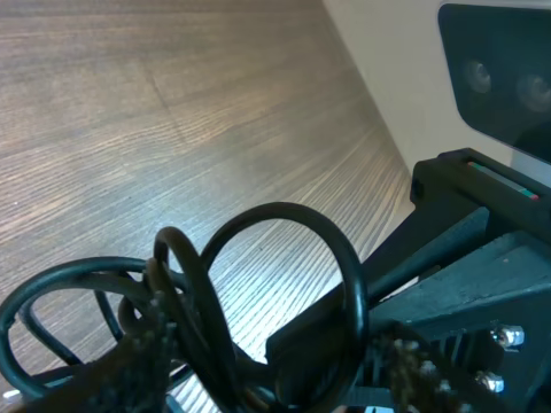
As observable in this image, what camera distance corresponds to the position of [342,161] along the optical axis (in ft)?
1.916

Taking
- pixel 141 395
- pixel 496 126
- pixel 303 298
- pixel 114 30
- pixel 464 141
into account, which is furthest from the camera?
pixel 464 141

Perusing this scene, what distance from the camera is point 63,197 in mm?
280

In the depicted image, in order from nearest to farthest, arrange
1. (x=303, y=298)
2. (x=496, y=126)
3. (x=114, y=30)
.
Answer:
1. (x=496, y=126)
2. (x=114, y=30)
3. (x=303, y=298)

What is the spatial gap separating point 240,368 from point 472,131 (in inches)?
27.61

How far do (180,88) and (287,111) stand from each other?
6.74 inches

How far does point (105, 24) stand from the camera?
0.348 m

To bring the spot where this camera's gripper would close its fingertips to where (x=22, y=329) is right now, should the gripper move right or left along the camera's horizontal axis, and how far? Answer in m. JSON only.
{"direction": "left", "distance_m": 0.163}

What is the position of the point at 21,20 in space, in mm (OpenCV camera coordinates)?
(-200, -147, 295)

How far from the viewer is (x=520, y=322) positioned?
95 millimetres

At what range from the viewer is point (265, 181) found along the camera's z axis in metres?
0.443

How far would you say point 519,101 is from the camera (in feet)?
0.311

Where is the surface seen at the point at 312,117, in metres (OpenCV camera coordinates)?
(0.056, -0.134, 0.559)

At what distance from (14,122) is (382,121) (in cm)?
63.2

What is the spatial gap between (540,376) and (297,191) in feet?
1.274

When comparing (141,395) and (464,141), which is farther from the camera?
(464,141)

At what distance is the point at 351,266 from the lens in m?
0.099

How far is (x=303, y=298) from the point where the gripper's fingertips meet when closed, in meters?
0.349

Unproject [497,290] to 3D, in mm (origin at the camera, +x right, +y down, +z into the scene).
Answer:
(56, 21, 92)

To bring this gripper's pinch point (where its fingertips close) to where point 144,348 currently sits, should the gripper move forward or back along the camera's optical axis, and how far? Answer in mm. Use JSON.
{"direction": "back", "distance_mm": 18}

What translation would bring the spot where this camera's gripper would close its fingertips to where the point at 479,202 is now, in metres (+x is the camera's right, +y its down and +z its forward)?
(0.063, -0.035, 0.020)

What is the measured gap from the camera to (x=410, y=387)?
0.080 m

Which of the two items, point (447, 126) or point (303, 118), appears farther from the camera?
point (447, 126)

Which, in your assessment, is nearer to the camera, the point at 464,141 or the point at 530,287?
the point at 530,287

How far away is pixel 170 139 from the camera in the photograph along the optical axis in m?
0.364

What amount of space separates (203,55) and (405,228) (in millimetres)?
382

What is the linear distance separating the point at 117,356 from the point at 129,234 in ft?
0.828
